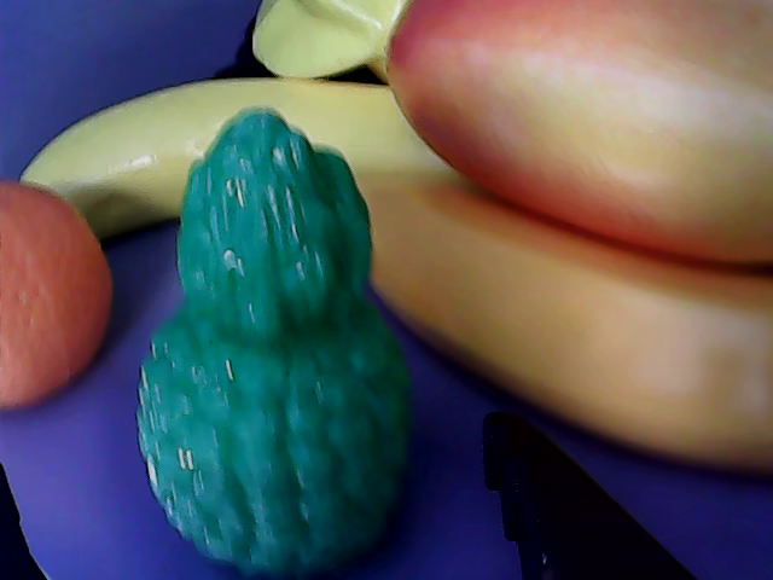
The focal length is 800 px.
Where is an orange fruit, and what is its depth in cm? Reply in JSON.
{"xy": [42, 291], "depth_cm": 16.2}
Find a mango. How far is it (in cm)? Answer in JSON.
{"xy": [593, 120], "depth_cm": 13.0}
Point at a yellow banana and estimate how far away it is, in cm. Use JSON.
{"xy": [544, 328], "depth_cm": 13.6}
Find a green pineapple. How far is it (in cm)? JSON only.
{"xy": [272, 373], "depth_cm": 10.4}
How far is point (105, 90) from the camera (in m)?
0.265
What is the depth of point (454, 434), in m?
0.152
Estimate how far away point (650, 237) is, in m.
0.134
